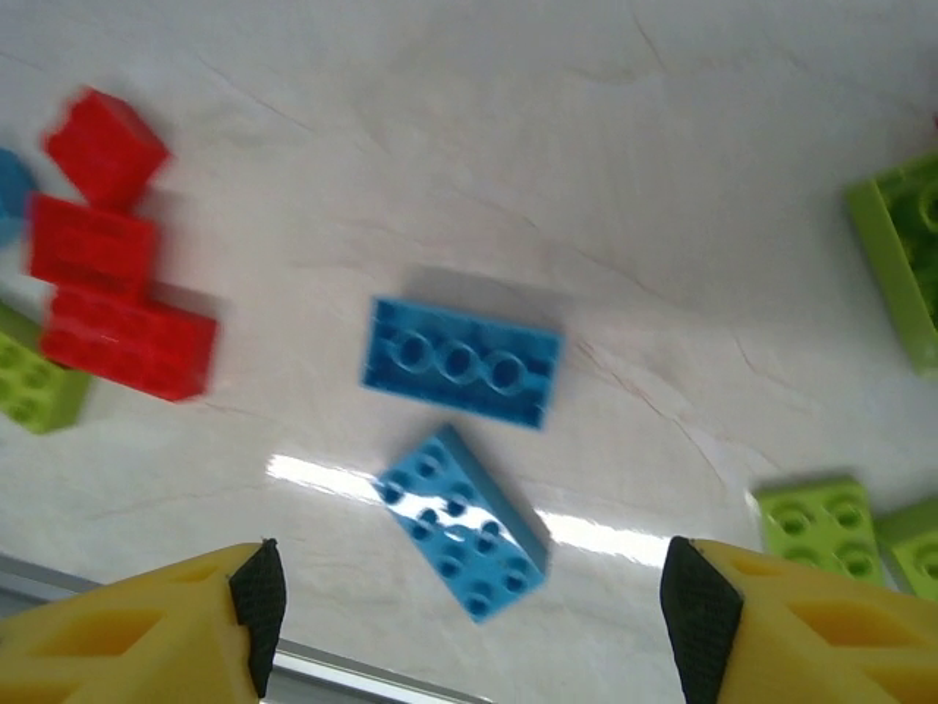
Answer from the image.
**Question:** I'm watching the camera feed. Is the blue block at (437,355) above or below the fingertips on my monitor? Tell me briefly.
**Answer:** The blue block at (437,355) appears above the fingertips in the photo.

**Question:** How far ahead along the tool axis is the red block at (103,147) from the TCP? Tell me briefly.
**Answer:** Around 15.5cm to go.

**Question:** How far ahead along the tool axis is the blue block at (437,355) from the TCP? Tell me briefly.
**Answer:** Around 10.4cm to go.

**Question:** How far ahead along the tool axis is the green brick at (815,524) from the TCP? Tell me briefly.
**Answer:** Around 7.2cm to go.

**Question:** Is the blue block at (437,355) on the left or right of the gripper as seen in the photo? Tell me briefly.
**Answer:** That's left.

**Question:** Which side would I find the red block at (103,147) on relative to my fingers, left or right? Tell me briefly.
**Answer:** Going by the photo, left.

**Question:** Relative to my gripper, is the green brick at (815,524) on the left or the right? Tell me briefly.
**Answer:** Going by the photo, right.

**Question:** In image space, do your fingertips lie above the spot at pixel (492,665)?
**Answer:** Yes.

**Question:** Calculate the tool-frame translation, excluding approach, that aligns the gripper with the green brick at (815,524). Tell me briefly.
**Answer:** It's 11.1cm right and 5.7cm down in the gripper's frame.

